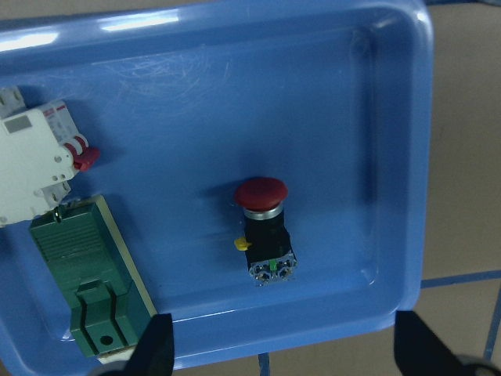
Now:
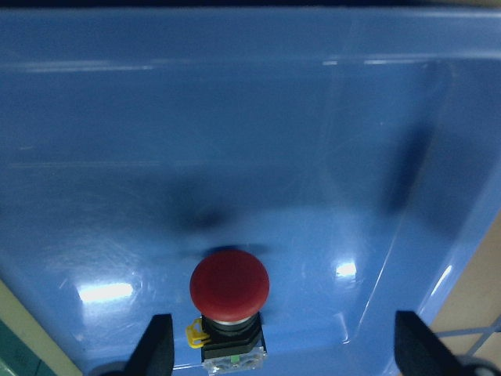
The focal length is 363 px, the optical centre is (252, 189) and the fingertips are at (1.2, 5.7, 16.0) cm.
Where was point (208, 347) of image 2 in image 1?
[251, 251]
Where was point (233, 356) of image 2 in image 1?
[271, 260]
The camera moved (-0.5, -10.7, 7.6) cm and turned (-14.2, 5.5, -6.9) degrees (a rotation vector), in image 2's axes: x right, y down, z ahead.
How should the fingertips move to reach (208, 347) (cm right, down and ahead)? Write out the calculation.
In image 1: (251, 251)
Lens distortion: small
Without the rotation = (251, 251) rotated by (14.2, -5.5, 6.9) degrees = (214, 158)
Parallax in y = 158 - 347 = -189 px
Pixels from centre = 158 - 189 = -31 px
Depth = (focal length × move down - pixels from centre × move ahead) / parallax = (363 × (-10.7) - (-31) × 7.6) / (-189) = (-3884.1 - (-235.6)) / (-189) = -3648.5 / (-189) = 19.3 cm
Right of the camera = (x - centre x) × depth / focal length = (208 - 252) × 19.3 / 363 = -2.3 cm
Down from the camera = (y - centre y) × depth / focal length = (347 - 189) × 19.3 / 363 = 8.4 cm
From the fingertips = (right, down, depth) - fingertips = (-2.3, 8.4, 19.3) - (1.2, 5.7, 16.0) = (-3.5, 2.7, 3.3) cm
Between the fingers? no
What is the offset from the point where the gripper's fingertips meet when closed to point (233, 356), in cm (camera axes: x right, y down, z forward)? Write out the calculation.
In image 1: (271, 260)
Lens distortion: small
Without the rotation = (271, 260) rotated by (14.2, -5.5, 6.9) degrees = (233, 169)
Parallax in y = 169 - 356 = -187 px
Pixels from centre = 169 - 189 = -20 px
Depth = (focal length × move down - pixels from centre × move ahead) / parallax = (363 × (-10.7) - (-20) × 7.6) / (-187) = (-3884.1 - (-152)) / (-187) = -3732.1 / (-187) = 20.0 cm
Right of the camera = (x - centre x) × depth / focal length = (233 - 252) × 20.0 / 363 = -1.0 cm
Down from the camera = (y - centre y) × depth / focal length = (356 - 189) × 20.0 / 363 = 9.2 cm
From the fingertips = (right, down, depth) - fingertips = (-1.0, 9.2, 20.0) - (1.2, 5.7, 16.0) = (-2.2, 3.5, 4.0) cm
Between the fingers? no
